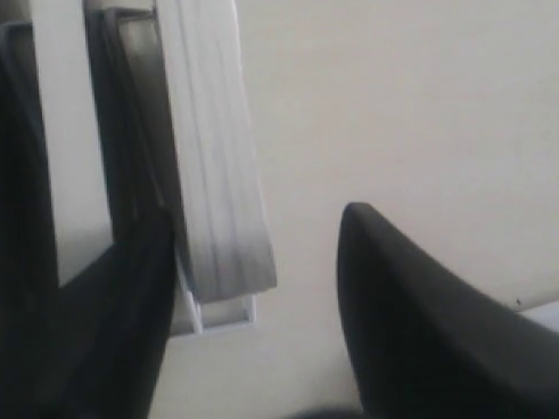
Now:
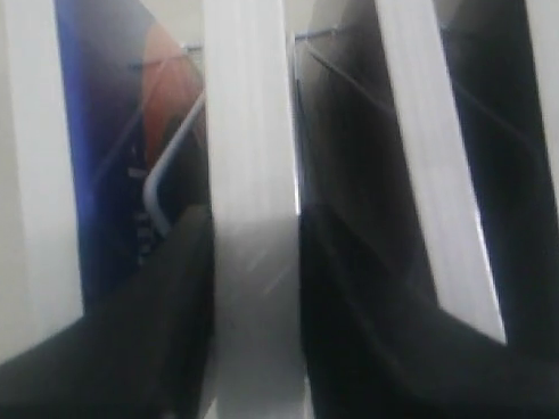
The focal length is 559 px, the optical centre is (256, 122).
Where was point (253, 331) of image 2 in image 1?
out of view
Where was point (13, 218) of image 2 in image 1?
out of view
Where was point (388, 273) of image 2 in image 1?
on the gripper
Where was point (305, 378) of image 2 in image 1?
moved
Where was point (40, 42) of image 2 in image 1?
out of view
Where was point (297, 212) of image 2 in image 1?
moved
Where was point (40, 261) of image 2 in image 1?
out of view
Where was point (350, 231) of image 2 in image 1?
on the gripper
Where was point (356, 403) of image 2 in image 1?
on the gripper
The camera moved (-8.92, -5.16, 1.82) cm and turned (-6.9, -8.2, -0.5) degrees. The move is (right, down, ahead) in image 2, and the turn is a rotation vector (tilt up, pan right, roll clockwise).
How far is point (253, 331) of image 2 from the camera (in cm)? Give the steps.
Same point in image 1: out of view, so can't triangulate
Depth ≈ 10.5 cm
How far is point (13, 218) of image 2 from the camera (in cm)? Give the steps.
Same point in image 1: out of view, so can't triangulate
Depth ≈ 34.0 cm
